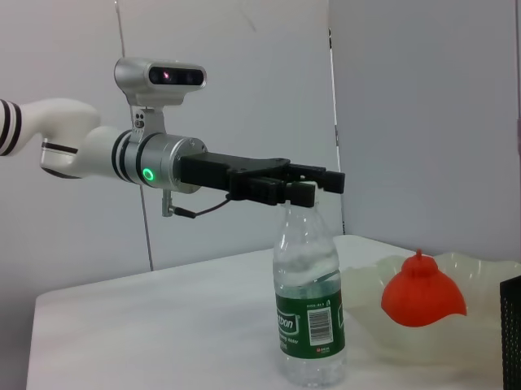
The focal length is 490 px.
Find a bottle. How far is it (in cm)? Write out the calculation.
Position in the image: (306, 274)
Edges: (276, 297), (340, 291)
Apparent size = √((340 − 276)² + (297 − 291)²) = 64 px
Physical size ≈ 5.6 cm
Distance from the camera = focal length × physical size / apparent size = 490 × 5.6 / 64 = 42.9 cm
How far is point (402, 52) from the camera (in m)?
0.831
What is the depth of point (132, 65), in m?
0.467
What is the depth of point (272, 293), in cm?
69.9
